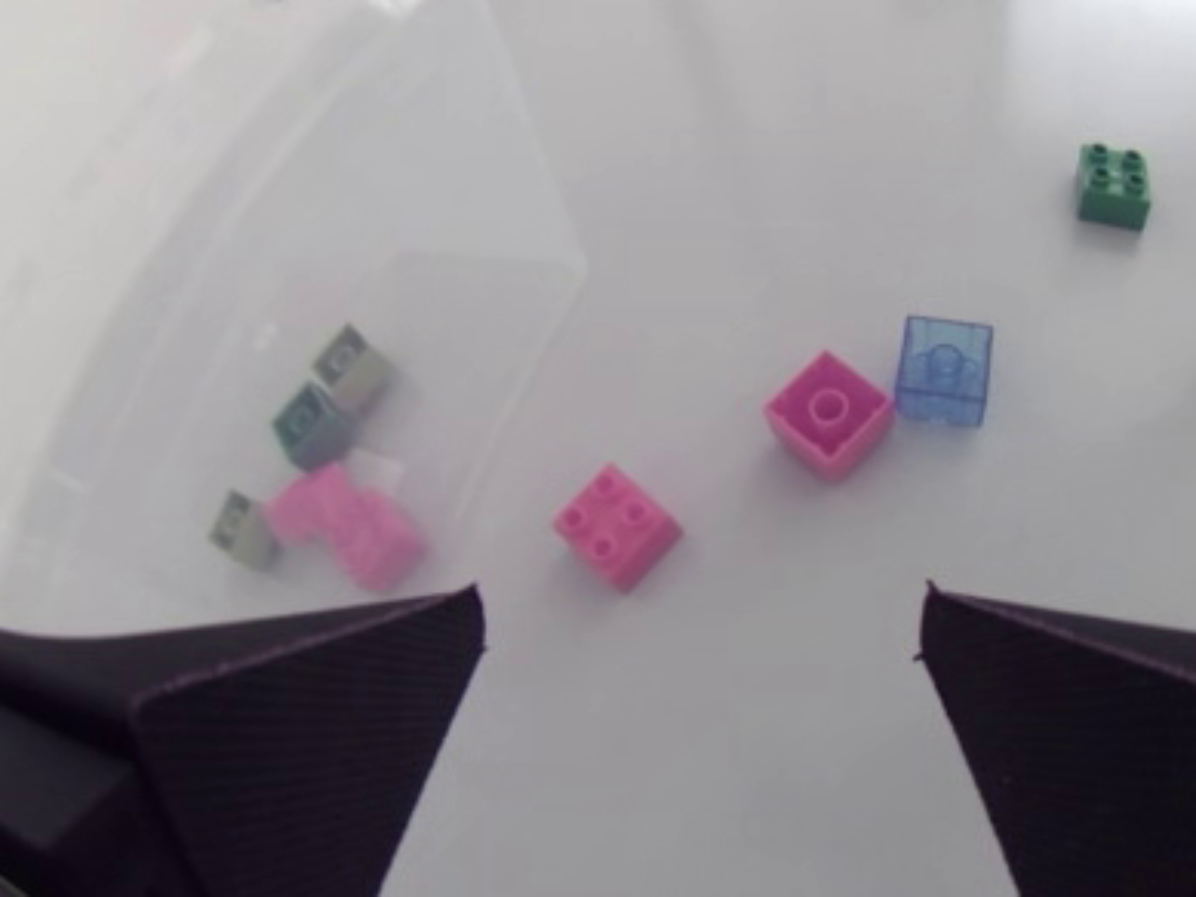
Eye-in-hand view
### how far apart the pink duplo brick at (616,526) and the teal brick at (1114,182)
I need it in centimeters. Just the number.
24.8

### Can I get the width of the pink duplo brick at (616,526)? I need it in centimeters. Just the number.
3.5

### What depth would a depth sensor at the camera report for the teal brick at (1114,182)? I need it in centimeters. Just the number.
24.7

